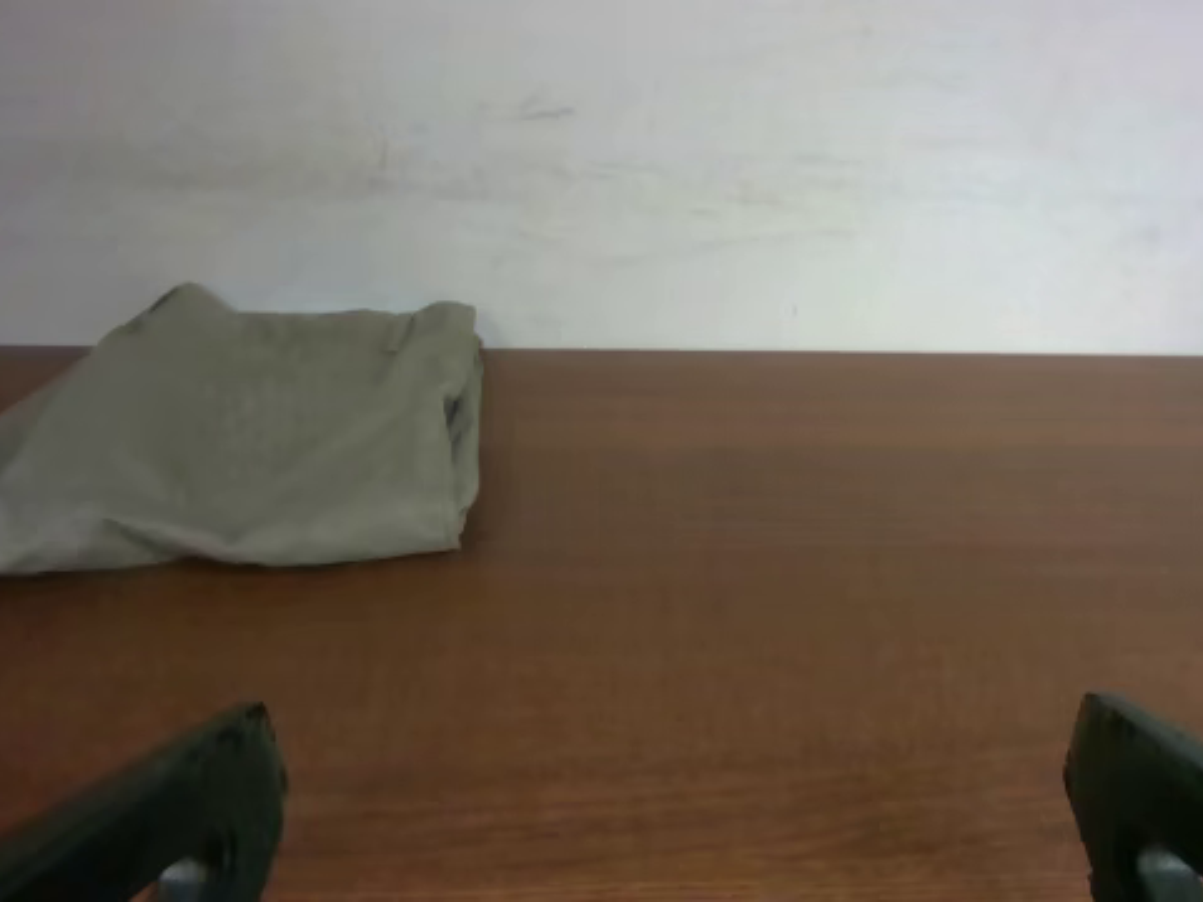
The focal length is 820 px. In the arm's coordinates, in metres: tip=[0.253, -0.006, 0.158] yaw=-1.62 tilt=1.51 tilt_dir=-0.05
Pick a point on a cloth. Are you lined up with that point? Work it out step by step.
Cloth: pixel (246, 437)
Where the gripper would land if it went straight down: below the image
Error right in the image ~ -0.243 m
Error up in the image ~ 0.341 m
Image right, in the arm's axes = (cos(yaw), sin(yaw)) = (cos(-1.62), sin(-1.62)) = (-0.049, -0.999)
Image up, in the arm's axes = (-sin(yaw), cos(yaw)) = (0.999, -0.049)
Move = error right * image right + error up * image up = -0.243 * (-0.049, -0.999) + 0.341 * (0.999, -0.049) = (0.353, 0.226) m
Goal = tip + move = (0.253, -0.006) + (0.353, 0.226) = (0.606, 0.220) m
Distance to move = sqrt(0.353**2 + 0.226**2) = 0.419 m
Lined up (within 0.02 m)? 0.419 >= 0.02, so no
